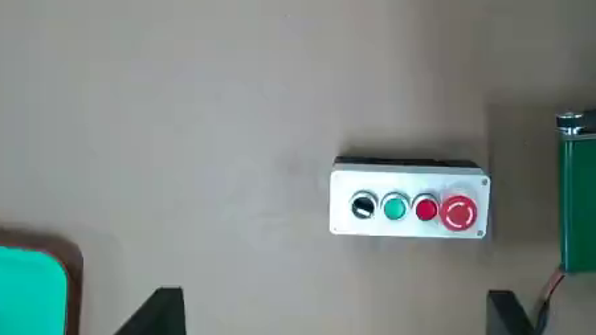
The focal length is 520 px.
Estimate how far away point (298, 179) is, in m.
0.612
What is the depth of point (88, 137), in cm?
59.8
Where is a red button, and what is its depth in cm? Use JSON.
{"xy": [460, 213], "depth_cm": 53.1}
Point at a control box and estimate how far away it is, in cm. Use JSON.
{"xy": [388, 197], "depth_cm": 54.1}
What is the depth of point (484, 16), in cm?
58.2
